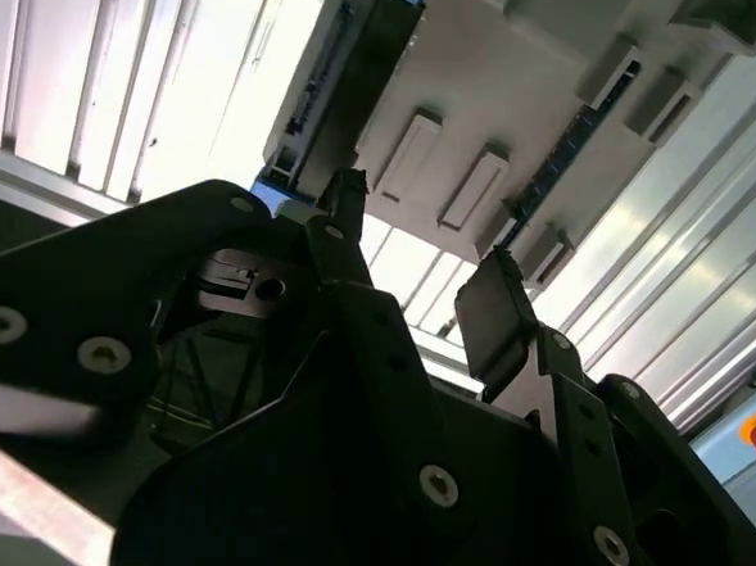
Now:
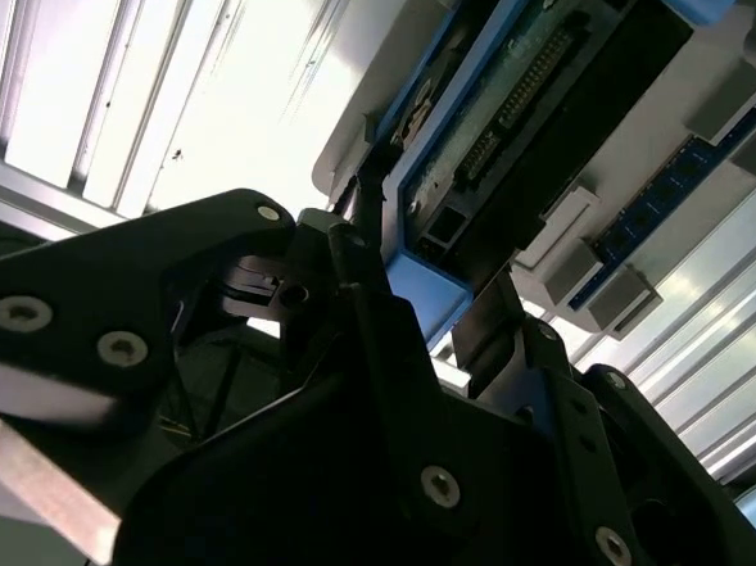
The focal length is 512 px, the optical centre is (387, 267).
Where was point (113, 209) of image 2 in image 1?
[103, 192]
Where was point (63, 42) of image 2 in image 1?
[54, 55]
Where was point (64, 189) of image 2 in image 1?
[63, 175]
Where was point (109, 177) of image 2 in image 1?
[98, 165]
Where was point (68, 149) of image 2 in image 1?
[64, 142]
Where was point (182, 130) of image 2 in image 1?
[155, 122]
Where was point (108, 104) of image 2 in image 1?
[94, 103]
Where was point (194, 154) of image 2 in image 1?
[168, 142]
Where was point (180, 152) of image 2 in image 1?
[155, 140]
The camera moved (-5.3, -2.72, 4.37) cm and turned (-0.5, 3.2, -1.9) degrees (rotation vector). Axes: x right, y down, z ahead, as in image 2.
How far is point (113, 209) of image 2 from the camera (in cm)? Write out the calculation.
Same point in image 1: (103, 192)
Lens distortion: small
With the camera's turn undone = (103, 192) rotated by (0.5, -3.2, 1.9) degrees = (67, 175)
Shift in x = 67 - 113 = -46 px
Pixels from centre = 67 - 387 = -320 px
Depth = (focal length * move right - pixels from centre * move ahead) / shift = (512 * (-5.3) - (-320) * 4.37) / (-46) = (-2713.6 - (-1398.4)) / (-46) = -1315.2 / (-46) = 28.6 cm
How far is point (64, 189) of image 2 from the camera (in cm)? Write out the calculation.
Same point in image 1: (63, 175)
Lens distortion: small
With the camera's turn undone = (63, 175) rotated by (0.5, -3.2, 1.9) degrees = (24, 155)
Shift in x = 24 - 64 = -40 px
Pixels from centre = 24 - 387 = -363 px
Depth = (focal length * move right - pixels from centre * move ahead) / shift = (512 * (-5.3) - (-363) * 4.37) / (-40) = (-2713.6 - (-1586.31)) / (-40) = -1127.29 / (-40) = 28.2 cm
